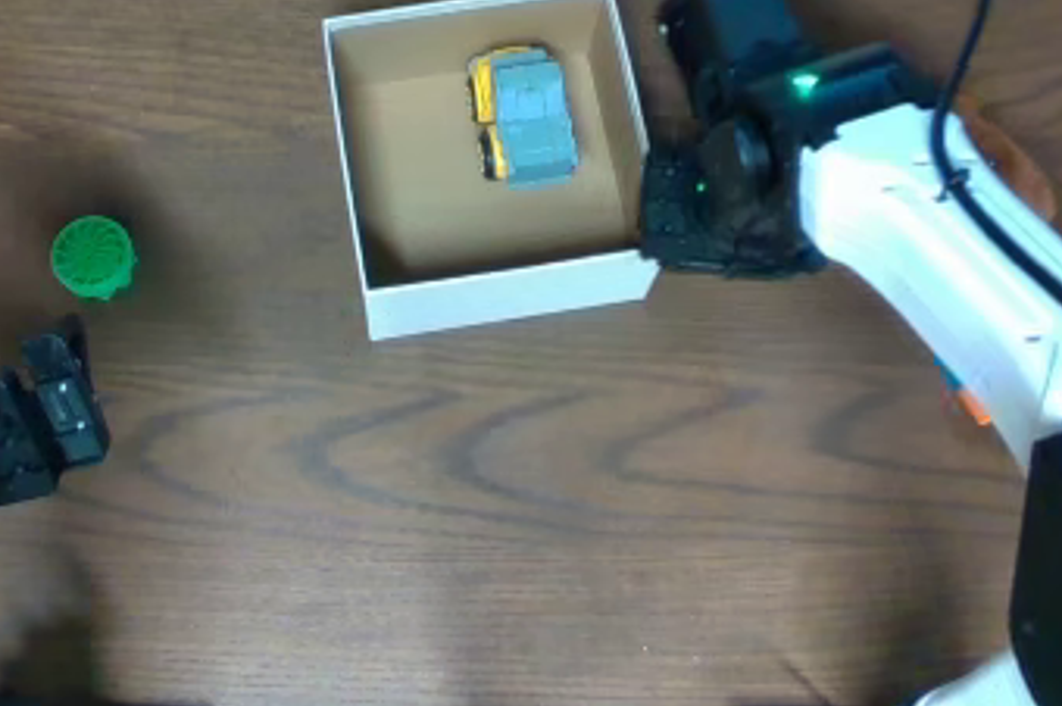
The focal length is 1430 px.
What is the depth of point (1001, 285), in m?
0.509
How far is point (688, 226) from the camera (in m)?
0.787
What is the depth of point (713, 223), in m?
0.752
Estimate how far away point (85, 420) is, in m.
0.647
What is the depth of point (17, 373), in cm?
62.3
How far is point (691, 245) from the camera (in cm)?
78.4
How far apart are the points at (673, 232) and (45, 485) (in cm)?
36.1
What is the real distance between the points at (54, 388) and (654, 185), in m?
0.347
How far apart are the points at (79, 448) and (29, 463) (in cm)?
2.7
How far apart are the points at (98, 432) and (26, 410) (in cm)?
4.0
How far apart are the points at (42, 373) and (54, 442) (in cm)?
3.4
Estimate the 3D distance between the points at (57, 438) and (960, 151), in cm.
40.8
